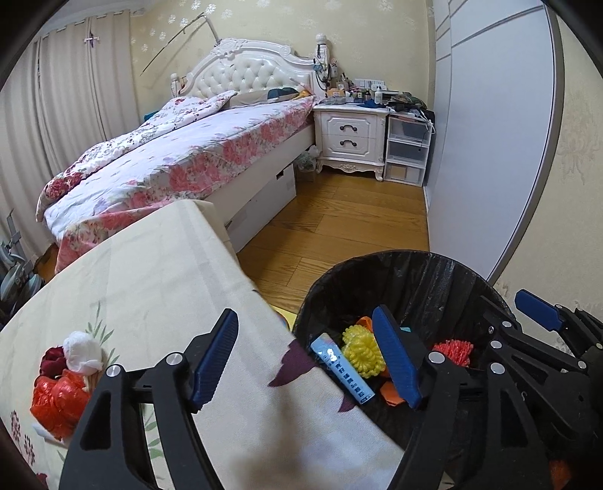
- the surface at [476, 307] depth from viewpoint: 24.4cm
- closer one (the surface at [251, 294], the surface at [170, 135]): The surface at [251, 294]
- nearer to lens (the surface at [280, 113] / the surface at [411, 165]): The surface at [280, 113]
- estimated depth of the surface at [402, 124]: 133.5cm
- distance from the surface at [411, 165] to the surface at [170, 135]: 161.1cm
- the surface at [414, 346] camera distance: 8.0cm
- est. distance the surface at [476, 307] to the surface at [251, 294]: 28.5cm
